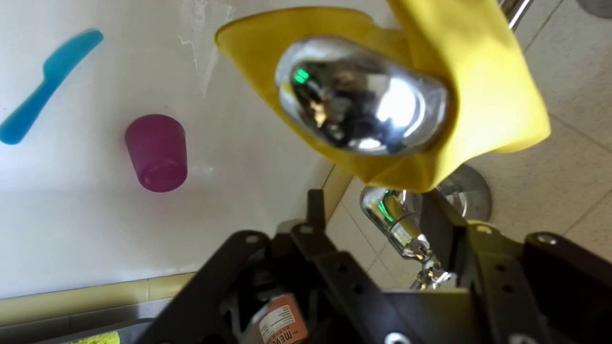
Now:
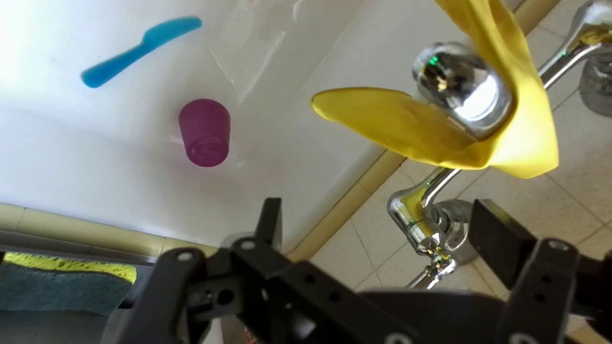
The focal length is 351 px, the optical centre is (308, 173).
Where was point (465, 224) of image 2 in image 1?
[461, 194]
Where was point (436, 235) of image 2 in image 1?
[421, 236]
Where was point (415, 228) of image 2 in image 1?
[397, 227]
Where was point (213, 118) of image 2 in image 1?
[160, 137]
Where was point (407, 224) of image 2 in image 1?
[386, 224]
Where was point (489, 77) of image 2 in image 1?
[394, 82]
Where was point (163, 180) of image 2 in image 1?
[131, 215]
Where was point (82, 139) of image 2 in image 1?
[27, 201]
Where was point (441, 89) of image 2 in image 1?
[319, 122]
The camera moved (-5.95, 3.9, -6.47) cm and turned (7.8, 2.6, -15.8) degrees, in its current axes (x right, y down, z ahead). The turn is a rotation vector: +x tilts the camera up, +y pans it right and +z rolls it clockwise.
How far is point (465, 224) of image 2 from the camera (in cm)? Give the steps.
Same point in image 1: (461, 194)
Lens distortion: small
Corrected for the turn = (461, 194) rotated by (-7.8, -2.6, 15.8) degrees = (428, 281)
Shift in y = 281 - 224 = 57 px
Pixels from centre = 281 - 173 = 108 px
Depth = (focal length × move down - pixels from centre × move ahead) / shift = (351 × 3.9 - 108 × (-6.47)) / 57 = (1368.9 - (-698.76)) / 57 = 2067.66 / 57 = 36.3 cm
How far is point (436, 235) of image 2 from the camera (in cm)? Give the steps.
Same point in image 1: (421, 236)
Lens distortion: small
Corrected for the turn = (421, 236) rotated by (-7.8, -2.6, 15.8) degrees = (379, 313)
Shift in y = 313 - 235 = 78 px
Pixels from centre = 313 - 173 = 140 px
Depth = (focal length × move down - pixels from centre × move ahead) / shift = (351 × 3.9 - 140 × (-6.47)) / 78 = (1368.9 - (-905.8)) / 78 = 2274.7 / 78 = 29.2 cm
